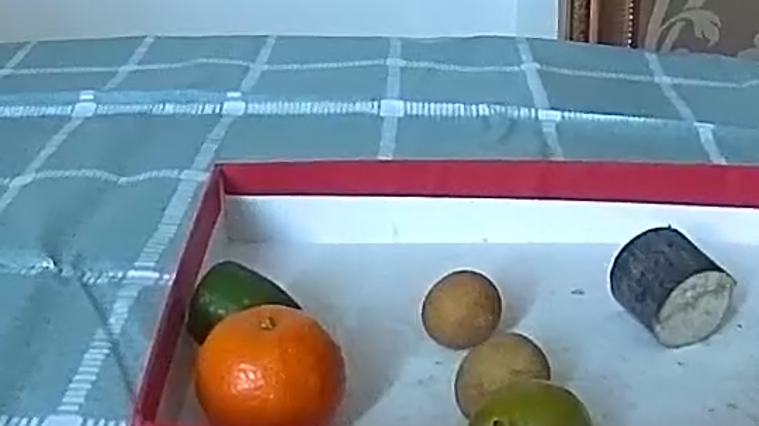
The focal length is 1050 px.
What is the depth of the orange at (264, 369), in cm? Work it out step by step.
True span ≈ 4.2 cm
Endpoints: (196, 369), (343, 369)
Span in the image = 343 − 196 = 147 px
Distance = focal length × true span ÷ span in the image = 1050 × 4.2 ÷ 147 = 30.0 cm
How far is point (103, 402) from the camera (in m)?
0.338
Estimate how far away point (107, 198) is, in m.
0.488
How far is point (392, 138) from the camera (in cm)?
54.8
